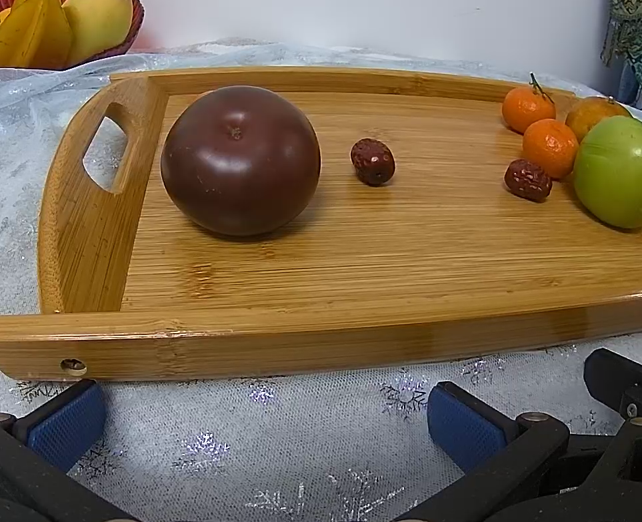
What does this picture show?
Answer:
A wooden tray holding a large dark round fruit, two wrinkled dark red fruits, small orange citrus fruits and a green fruit sits on a silvery snowflake-patterned cloth, with gripper fingers in front.
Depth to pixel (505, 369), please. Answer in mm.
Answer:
From where the picture was taken, pixel (505, 369) is about 169 mm away.
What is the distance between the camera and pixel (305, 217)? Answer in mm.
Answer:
Measured from the camera, pixel (305, 217) is 220 mm away.
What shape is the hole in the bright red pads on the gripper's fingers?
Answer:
The pads are blue, with no visible hole
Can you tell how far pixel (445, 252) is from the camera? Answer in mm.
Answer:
In camera coordinates, pixel (445, 252) has a depth of 208 mm.
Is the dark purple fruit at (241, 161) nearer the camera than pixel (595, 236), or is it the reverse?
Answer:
Comparing how far the dark purple fruit at (241, 161) and pixel (595, 236) are from the camera, the nearer is the dark purple fruit at (241, 161).
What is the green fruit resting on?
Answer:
A wooden tray
